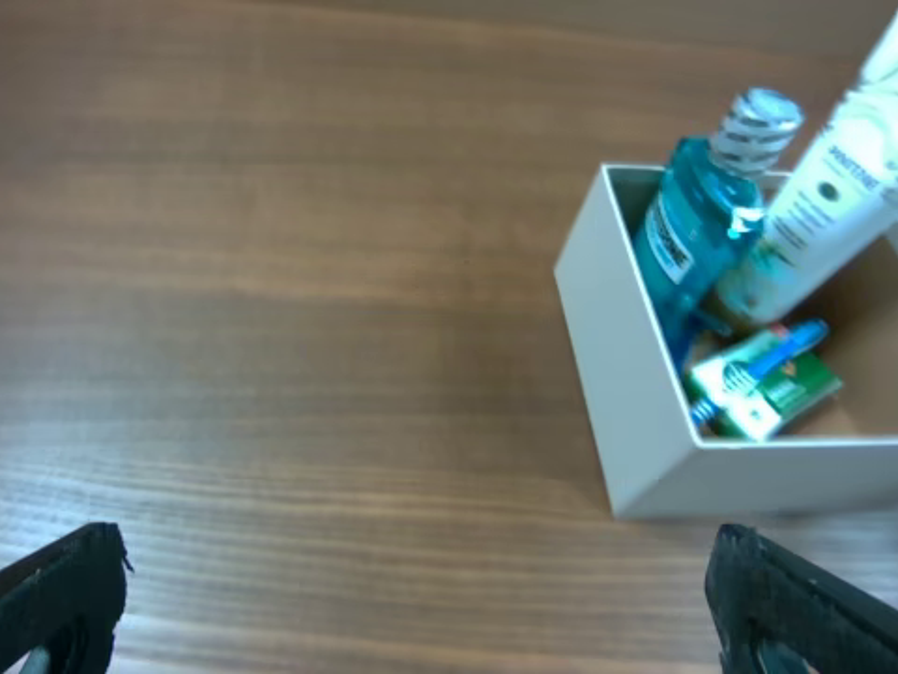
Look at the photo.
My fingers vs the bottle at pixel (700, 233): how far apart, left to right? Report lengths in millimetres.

right 150 millimetres

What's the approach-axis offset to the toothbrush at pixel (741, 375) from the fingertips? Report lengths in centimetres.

25.8 centimetres

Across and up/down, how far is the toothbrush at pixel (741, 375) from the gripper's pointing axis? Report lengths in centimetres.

right 20.1 centimetres, down 11.4 centimetres

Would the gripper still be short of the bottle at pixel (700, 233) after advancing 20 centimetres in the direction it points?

yes

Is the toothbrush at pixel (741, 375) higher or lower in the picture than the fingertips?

higher

